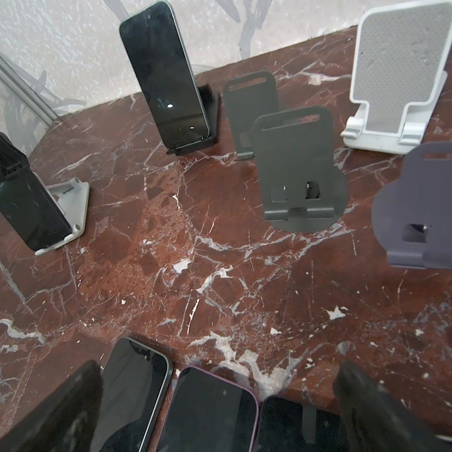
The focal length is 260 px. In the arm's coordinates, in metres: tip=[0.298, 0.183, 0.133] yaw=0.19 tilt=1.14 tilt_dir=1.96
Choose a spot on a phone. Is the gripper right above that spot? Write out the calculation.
Phone: at (31, 213)
Where the gripper would land: (279, 397)
Gap right in the picture ≈ -0.294 m
Gap up in the picture ≈ 0.210 m
Picture right, in the arm's axes = (cos(yaw), sin(yaw)) = (cos(0.19), sin(0.19)) = (0.982, 0.189)
Picture up, in the arm's axes = (-sin(yaw), cos(yaw)) = (-0.189, 0.982)
Move = gap right × picture right + gap up × picture up = -0.294 × (0.982, 0.189) + 0.210 × (-0.189, 0.982) = (-0.328, 0.151) m
New position = tip + move = (0.298, 0.183) + (-0.328, 0.151) = (-0.030, 0.334) m
Distance to move = √((-0.328)² + 0.151²) = 0.361 m
Lined up (within 0.02 m)? 0.361 ≥ 0.02, so no
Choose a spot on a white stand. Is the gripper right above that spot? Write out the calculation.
White stand: at (76, 200)
Where the gripper would land: (279, 397)
Gap right in the picture ≈ -0.286 m
Gap up in the picture ≈ 0.269 m
Picture right, in the arm's axes = (cos(yaw), sin(yaw)) = (cos(0.19), sin(0.19)) = (0.982, 0.189)
Picture up, in the arm's axes = (-sin(yaw), cos(yaw)) = (-0.189, 0.982)
Move = gap right × picture right + gap up × picture up = -0.286 × (0.982, 0.189) + 0.269 × (-0.189, 0.982) = (-0.332, 0.210) m
New position = tip + move = (0.298, 0.183) + (-0.332, 0.210) = (-0.034, 0.393) m
Distance to move = √((-0.332)² + 0.210²) = 0.393 m
Lined up (within 0.02 m)? 0.393 ≥ 0.02, so no
